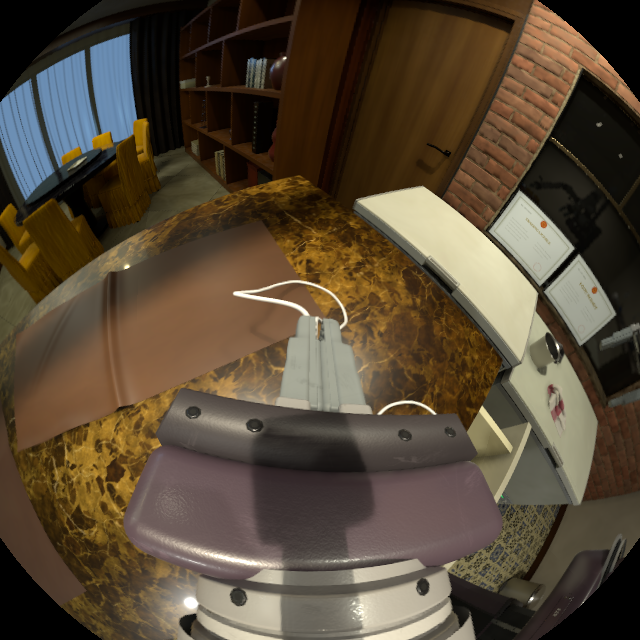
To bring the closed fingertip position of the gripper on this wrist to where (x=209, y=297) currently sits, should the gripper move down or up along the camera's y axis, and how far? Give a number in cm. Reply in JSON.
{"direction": "up", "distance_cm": 4.4}

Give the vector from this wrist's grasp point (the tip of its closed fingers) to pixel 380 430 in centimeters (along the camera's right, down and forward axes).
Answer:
(2.0, 2.2, -9.2)

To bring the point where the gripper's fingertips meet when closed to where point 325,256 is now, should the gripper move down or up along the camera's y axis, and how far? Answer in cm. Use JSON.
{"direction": "up", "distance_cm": 12.1}

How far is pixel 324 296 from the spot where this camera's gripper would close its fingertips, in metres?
0.205

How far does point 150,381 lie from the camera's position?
240 mm

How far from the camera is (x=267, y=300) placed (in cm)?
20.3

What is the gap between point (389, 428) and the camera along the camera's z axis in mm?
62

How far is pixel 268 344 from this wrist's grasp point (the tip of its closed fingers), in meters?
0.160

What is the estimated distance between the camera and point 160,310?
0.954ft

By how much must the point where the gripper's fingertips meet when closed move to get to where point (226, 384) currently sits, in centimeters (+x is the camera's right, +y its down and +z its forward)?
(-11.1, 6.8, 10.9)

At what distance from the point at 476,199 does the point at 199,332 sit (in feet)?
4.329

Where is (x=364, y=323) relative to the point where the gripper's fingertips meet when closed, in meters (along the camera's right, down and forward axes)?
(0.069, -0.005, 0.187)

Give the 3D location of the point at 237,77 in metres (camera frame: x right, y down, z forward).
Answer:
(-0.701, -2.059, 1.111)

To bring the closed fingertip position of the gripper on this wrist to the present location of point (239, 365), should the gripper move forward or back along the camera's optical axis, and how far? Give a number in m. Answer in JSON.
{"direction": "forward", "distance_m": 0.124}

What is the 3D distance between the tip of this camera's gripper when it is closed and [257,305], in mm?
194

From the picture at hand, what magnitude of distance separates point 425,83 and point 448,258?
1110mm

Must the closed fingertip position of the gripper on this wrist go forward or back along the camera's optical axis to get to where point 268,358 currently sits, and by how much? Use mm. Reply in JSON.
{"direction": "forward", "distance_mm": 136}

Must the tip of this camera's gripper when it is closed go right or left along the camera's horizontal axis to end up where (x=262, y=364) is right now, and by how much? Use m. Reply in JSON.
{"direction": "left", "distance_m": 0.069}

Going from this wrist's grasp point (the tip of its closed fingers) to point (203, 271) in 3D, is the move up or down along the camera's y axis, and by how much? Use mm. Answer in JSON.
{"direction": "up", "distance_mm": 89}

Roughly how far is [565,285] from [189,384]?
1515 mm
